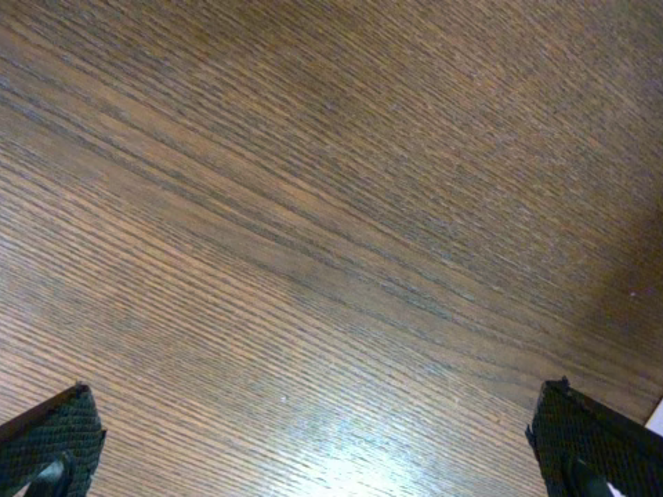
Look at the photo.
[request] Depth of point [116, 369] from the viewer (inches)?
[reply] 5.7 inches
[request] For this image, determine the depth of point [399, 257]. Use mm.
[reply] 157 millimetres
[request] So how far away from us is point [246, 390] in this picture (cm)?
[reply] 15.5 centimetres
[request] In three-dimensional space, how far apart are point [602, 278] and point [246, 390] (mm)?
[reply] 141 millimetres
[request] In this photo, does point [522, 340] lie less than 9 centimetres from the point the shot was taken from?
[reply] No
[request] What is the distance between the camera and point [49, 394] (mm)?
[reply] 142 millimetres
